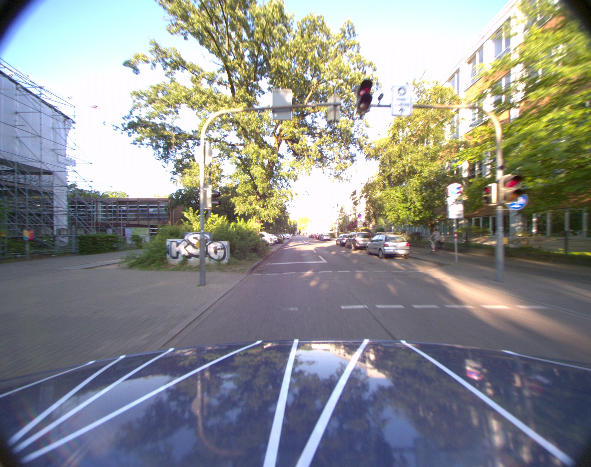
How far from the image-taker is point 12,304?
15.7 feet

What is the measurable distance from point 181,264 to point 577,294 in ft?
44.6

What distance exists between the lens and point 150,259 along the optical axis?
29.3 ft

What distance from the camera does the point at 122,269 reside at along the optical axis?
9401 millimetres

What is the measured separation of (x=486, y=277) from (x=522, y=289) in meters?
2.00

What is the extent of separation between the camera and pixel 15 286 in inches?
246

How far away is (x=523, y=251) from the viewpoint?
1159 cm

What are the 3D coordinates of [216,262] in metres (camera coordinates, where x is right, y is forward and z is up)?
(-3.55, 9.21, -1.16)

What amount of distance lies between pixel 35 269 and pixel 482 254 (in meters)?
23.4

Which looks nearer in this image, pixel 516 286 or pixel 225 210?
pixel 516 286

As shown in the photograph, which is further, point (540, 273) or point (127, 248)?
point (127, 248)

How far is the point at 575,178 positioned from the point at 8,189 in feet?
121

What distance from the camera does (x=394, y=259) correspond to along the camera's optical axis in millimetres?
11930

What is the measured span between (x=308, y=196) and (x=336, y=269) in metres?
7.84

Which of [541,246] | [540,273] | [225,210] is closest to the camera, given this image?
[540,273]

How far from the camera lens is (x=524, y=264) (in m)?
10.2

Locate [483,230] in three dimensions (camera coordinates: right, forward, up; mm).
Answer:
(15618, 17380, 442)

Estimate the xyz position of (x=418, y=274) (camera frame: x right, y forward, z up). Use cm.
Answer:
(568, 971, -182)

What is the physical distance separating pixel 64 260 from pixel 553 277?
23469 mm

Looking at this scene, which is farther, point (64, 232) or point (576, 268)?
point (64, 232)

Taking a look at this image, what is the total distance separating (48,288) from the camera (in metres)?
6.11

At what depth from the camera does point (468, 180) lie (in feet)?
62.2

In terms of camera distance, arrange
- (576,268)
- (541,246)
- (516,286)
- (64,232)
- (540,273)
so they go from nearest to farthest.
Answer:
1. (516,286)
2. (576,268)
3. (540,273)
4. (541,246)
5. (64,232)
